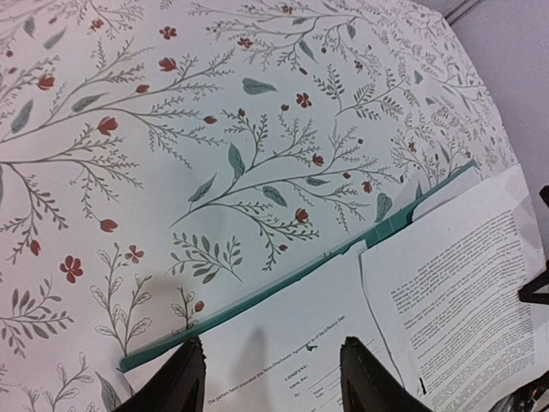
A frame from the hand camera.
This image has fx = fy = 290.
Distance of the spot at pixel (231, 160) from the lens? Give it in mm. 219 mm
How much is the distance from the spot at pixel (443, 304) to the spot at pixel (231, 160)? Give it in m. 0.251 m
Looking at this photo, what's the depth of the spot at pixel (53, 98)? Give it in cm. 17.5 cm
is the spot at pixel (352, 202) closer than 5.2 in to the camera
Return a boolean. false
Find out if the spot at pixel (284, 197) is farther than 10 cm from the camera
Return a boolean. true
